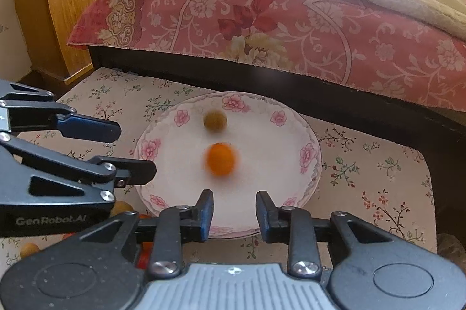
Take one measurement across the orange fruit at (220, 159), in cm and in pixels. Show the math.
Actual size: about 2.9 cm
Edges: (205, 159), (235, 159)
Apparent size = 235 - 205 = 30 px
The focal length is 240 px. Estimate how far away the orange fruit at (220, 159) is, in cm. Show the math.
Distance = focal length * actual size / apparent size = 240 * 2.9 / 30 = 23.2 cm
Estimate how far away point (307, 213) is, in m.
0.094
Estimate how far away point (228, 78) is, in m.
0.329
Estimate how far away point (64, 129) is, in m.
0.142
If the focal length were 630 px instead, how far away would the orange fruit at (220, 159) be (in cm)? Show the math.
Distance = focal length * actual size / apparent size = 630 * 2.9 / 30 = 60.9 cm
